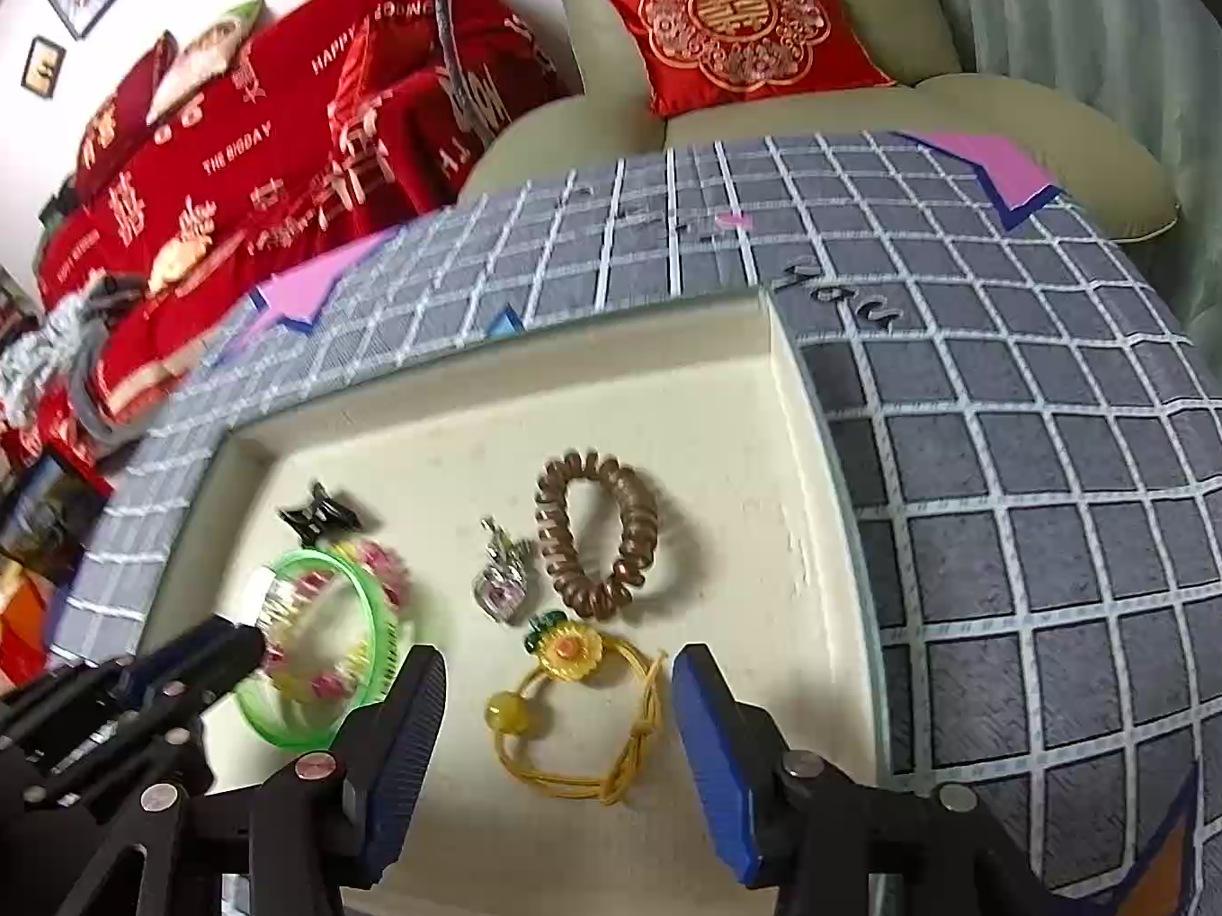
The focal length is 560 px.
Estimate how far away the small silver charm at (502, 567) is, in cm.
18.9
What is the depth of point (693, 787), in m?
0.136
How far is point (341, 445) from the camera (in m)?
0.272
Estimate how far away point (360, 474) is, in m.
0.252
